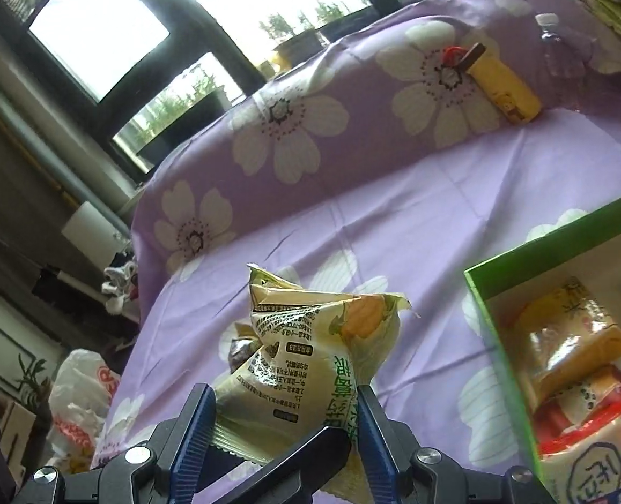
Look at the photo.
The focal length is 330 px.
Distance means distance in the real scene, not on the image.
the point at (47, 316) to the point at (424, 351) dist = 2175 mm
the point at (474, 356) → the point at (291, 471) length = 196 mm
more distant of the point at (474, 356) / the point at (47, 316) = the point at (47, 316)
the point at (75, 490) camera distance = 50 mm
